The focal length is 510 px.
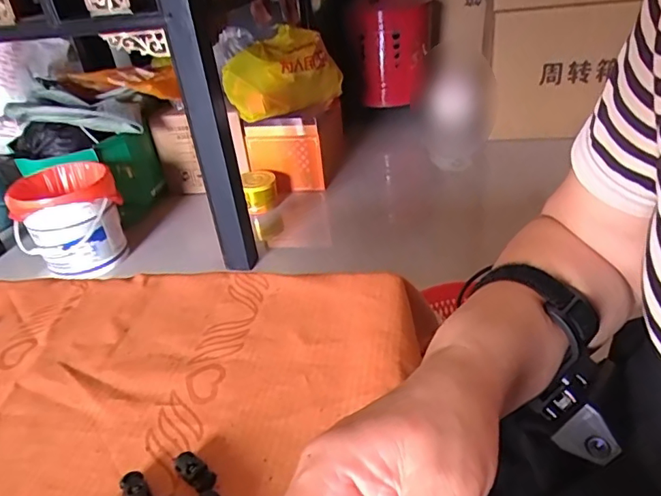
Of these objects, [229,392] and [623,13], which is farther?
[623,13]

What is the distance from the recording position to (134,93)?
1.59 m

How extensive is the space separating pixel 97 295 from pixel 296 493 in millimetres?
366

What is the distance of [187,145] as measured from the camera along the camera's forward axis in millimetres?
1809

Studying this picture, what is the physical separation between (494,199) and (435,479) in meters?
2.04

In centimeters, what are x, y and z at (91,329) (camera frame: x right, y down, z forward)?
(-20.2, 6.9, 43.3)

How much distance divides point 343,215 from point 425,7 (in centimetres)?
108.2

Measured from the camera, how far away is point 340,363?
375 millimetres

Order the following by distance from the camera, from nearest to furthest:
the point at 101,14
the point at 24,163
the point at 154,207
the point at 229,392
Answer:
the point at 229,392 < the point at 101,14 < the point at 24,163 < the point at 154,207

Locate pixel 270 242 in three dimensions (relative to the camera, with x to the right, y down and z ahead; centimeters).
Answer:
(-20.6, -1.8, 176.3)

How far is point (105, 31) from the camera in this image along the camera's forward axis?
3.604 ft

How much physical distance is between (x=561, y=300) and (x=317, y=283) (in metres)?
0.23

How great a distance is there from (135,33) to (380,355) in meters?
0.98

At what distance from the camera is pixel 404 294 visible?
1.446 ft

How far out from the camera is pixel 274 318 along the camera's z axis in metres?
0.43

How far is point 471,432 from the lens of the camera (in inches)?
7.36

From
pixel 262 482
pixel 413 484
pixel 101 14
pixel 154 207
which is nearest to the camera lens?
pixel 413 484

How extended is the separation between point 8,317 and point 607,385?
49.0 cm

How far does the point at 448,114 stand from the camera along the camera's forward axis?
232.4cm

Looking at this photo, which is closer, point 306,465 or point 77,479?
point 306,465

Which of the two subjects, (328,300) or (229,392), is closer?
(229,392)

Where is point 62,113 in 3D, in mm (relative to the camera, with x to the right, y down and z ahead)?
(-797, -400, 1517)

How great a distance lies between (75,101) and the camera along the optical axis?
60.05 inches
